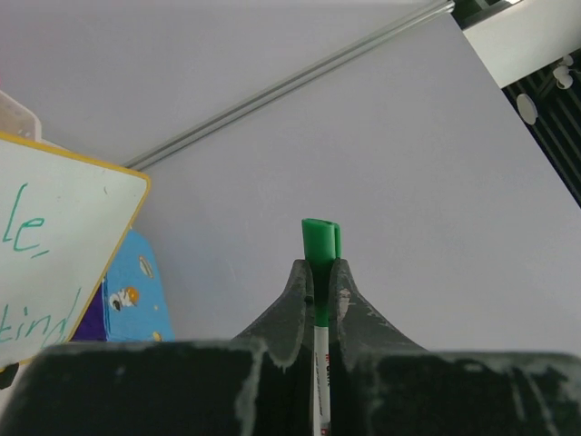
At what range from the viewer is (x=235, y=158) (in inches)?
39.66

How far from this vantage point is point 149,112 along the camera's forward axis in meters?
0.905

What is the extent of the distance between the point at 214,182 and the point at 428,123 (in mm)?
542

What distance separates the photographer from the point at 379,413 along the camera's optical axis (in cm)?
3.1

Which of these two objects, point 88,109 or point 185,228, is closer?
point 88,109

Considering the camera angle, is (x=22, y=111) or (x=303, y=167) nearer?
(x=22, y=111)

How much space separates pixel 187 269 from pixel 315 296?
0.912 meters

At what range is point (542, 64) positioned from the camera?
1980mm

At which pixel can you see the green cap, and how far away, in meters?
(321, 242), 0.140 meters

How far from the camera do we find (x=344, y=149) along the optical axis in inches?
37.08

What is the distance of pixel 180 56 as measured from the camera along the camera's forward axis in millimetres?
795

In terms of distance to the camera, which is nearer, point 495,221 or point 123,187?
point 123,187

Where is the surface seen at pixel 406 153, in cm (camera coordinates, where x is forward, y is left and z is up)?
(90.2, -27.4, 15.3)

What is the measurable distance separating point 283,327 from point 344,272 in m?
0.049

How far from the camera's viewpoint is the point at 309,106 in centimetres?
98.5

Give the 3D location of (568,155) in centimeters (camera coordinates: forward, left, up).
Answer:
(237.5, -181.4, 40.7)

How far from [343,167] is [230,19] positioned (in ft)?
1.295

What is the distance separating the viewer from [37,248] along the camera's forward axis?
1.465 feet
